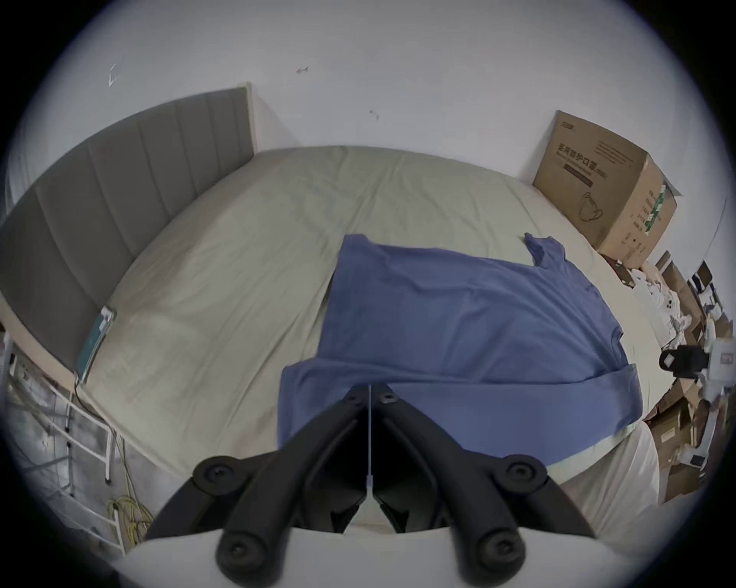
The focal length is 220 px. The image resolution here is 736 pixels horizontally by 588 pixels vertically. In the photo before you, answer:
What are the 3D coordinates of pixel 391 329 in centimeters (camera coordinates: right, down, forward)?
(2.9, 4.2, 26.5)

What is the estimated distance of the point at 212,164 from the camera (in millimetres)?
554

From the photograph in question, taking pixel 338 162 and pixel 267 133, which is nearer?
pixel 338 162

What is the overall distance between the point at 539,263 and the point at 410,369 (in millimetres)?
396

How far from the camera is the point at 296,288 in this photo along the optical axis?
11.81 inches

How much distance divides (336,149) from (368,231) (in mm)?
668

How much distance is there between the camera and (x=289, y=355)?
23.6cm

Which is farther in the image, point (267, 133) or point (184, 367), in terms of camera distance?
point (267, 133)

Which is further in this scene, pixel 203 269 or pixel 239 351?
pixel 203 269

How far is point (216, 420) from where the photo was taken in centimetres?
17.4

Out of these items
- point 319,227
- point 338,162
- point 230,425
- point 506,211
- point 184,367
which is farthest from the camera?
point 338,162

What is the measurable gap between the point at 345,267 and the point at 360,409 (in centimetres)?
26.3

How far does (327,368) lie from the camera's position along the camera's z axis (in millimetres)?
225

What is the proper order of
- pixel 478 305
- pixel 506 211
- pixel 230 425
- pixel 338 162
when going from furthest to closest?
pixel 338 162
pixel 506 211
pixel 478 305
pixel 230 425

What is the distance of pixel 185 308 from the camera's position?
0.856 ft

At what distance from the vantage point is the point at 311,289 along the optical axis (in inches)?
11.80

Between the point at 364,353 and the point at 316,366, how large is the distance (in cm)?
5.6

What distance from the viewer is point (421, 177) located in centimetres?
63.2

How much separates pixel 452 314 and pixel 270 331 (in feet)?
0.785

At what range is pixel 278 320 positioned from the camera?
0.866ft

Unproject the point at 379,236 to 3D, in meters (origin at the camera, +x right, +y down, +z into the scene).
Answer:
(0.020, -0.107, 0.390)

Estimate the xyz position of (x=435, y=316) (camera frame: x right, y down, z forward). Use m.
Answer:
(0.089, 0.028, 0.280)

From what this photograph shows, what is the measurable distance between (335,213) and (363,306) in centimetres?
24.7
